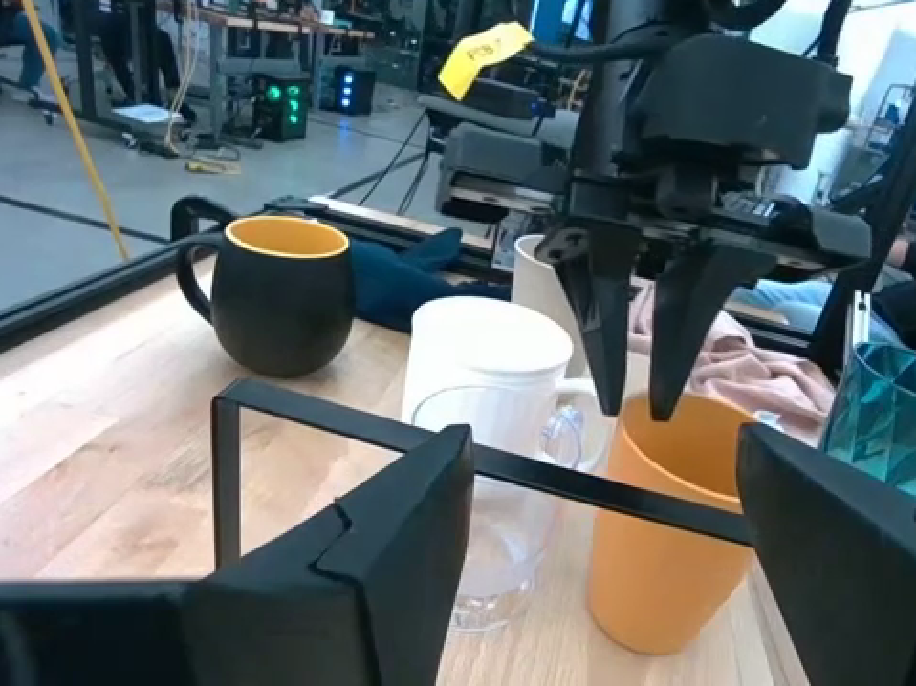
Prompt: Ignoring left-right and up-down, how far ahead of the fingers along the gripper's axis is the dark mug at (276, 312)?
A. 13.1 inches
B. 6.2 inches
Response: A

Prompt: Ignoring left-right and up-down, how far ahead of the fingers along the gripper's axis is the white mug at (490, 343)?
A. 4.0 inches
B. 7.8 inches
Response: B

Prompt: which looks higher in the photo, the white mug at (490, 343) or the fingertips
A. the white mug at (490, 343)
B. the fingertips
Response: A

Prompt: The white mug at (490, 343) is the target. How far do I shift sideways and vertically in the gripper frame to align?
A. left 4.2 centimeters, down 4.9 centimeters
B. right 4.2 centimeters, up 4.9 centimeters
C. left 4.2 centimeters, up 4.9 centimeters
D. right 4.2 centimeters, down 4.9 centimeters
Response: A

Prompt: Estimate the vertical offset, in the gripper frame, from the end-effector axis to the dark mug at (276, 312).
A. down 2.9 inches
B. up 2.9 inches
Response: A

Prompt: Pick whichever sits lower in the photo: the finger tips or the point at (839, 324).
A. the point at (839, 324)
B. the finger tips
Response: B

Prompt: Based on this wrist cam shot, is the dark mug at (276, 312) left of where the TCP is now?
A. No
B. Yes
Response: B

